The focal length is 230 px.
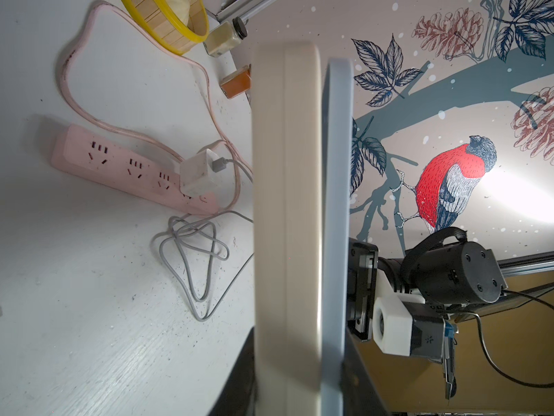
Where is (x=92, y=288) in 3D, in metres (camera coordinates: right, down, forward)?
(-0.197, 0.081, 0.266)

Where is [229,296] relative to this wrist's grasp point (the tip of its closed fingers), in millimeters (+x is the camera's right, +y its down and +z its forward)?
(-95, 108, 358)

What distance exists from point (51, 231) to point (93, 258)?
45 millimetres

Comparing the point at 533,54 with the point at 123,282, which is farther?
the point at 533,54

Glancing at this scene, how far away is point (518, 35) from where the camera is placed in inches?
21.95

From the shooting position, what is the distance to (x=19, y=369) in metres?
0.21

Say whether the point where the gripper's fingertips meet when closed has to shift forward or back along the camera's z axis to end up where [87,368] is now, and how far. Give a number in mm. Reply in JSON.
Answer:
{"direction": "forward", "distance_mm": 150}

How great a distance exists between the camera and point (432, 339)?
0.17 metres

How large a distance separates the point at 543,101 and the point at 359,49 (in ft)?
1.69

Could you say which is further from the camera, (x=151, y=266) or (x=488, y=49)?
(x=488, y=49)

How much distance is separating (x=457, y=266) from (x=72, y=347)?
1.273 feet

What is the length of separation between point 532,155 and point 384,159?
1.317 feet

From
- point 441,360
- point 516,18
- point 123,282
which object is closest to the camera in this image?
point 441,360

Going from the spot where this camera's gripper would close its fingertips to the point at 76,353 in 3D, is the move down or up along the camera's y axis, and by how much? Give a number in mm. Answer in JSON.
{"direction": "down", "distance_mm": 83}

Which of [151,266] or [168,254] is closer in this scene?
[151,266]

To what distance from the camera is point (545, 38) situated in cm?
54.2

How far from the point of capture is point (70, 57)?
30.2 centimetres

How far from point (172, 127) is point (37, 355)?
33.4cm

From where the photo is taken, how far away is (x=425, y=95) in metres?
0.67

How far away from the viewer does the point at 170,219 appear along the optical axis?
0.38 metres

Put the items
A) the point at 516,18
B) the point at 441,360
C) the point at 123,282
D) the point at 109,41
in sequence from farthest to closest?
the point at 516,18
the point at 109,41
the point at 123,282
the point at 441,360

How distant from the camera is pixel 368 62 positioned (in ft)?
2.25

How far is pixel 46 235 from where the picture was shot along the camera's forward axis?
9.61 inches

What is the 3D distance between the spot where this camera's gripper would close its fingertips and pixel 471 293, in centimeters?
23.1

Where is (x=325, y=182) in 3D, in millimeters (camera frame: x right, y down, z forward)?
(14, -7, 65)

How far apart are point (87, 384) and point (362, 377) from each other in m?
0.30

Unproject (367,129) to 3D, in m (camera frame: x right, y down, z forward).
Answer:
(0.302, -0.244, 0.745)
